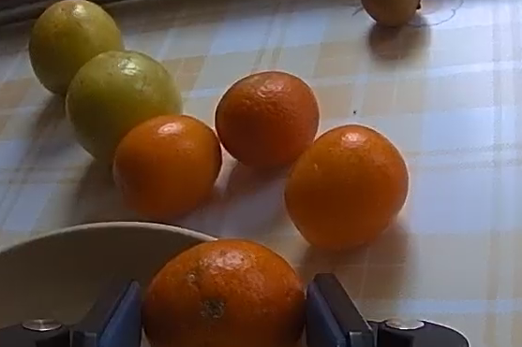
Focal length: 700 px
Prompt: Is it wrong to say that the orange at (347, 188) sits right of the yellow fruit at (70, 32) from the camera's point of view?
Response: No

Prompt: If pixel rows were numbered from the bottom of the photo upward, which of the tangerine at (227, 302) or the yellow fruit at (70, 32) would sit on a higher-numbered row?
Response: The yellow fruit

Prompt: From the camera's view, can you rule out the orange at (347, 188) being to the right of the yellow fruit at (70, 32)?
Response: No

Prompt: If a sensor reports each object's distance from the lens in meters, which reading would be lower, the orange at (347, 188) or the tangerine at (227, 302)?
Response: The tangerine

